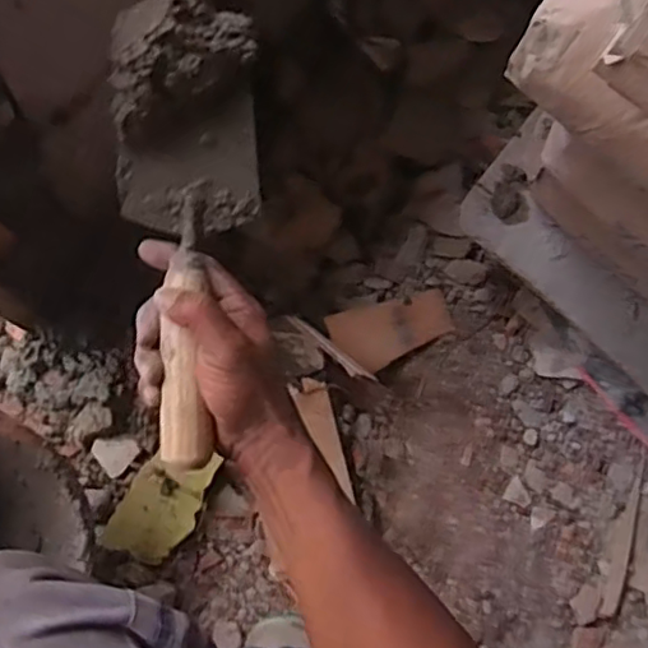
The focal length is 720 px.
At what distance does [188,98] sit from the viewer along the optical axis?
0.471 meters

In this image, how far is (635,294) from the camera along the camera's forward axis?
0.736 m

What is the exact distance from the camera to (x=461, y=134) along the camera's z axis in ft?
2.799

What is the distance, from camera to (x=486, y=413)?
804mm

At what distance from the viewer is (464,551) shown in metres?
0.778

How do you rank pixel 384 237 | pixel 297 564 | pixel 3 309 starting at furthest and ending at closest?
pixel 384 237 → pixel 3 309 → pixel 297 564

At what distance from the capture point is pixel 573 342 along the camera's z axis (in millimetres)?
775

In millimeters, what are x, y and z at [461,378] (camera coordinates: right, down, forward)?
(155, 61, 813)

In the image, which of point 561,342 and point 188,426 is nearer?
point 188,426

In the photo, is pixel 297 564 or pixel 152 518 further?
pixel 152 518

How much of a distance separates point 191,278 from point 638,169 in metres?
0.294

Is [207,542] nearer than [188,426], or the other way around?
[188,426]

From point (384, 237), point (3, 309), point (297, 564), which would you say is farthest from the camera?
point (384, 237)

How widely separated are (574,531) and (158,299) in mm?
556

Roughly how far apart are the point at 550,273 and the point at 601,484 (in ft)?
0.819

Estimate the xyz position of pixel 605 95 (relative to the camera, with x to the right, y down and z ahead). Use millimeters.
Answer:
(172, -140, 437)

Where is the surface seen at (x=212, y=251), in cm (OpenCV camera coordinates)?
(-13.3, -8.6, 86.2)

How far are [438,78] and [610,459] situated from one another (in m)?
0.489

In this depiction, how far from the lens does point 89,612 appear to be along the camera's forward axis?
391 mm

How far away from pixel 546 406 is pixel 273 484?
17.37 inches

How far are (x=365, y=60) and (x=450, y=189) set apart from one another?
7.66 inches

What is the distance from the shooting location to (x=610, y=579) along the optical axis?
768 mm

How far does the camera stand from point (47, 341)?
2.689 feet
